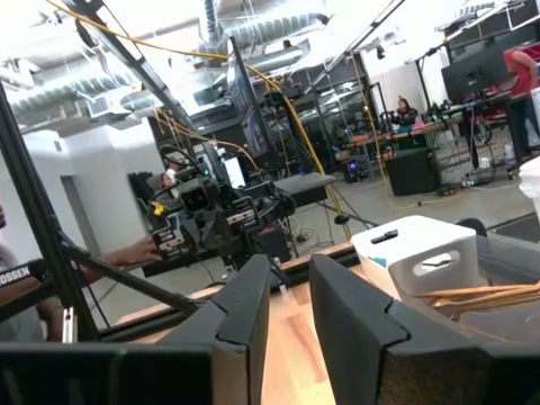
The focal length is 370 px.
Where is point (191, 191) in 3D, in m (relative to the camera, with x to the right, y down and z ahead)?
(-0.131, -0.018, 0.608)

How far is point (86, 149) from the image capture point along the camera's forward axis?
16.160 ft

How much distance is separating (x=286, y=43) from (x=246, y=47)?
2.348 ft

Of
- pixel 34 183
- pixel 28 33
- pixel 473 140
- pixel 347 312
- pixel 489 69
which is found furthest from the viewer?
pixel 473 140

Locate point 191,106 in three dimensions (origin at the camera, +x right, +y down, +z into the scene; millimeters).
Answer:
(-1014, -1244, 4702)

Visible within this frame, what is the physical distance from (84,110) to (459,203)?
4479mm

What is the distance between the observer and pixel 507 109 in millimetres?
4189

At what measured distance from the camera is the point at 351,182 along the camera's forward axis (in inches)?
217.41

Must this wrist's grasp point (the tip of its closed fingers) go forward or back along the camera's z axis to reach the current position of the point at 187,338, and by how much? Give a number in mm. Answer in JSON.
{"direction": "back", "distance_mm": 50}

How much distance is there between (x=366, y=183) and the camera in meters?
5.318

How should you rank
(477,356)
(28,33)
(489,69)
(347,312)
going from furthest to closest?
(489,69) → (28,33) → (347,312) → (477,356)

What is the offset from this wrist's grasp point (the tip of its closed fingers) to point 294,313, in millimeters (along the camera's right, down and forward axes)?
(35, 175, 530)

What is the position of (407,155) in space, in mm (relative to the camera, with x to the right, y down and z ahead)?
(1672, -566, 4476)

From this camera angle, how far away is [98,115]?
4.597m

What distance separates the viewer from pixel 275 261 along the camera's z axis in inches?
32.17

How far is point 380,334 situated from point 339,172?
5.525 metres

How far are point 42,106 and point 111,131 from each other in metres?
0.909

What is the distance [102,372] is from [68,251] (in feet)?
2.539

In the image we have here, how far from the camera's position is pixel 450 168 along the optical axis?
4521 millimetres

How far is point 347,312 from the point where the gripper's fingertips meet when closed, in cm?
3.4

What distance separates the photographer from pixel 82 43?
3.762 m

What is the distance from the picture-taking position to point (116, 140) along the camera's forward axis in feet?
16.287

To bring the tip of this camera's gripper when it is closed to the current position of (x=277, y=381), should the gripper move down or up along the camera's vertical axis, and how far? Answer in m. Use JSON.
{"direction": "down", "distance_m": 0.210}

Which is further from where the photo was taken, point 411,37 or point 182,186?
point 411,37

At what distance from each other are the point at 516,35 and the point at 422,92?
1.330m

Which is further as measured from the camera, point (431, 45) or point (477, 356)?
point (431, 45)
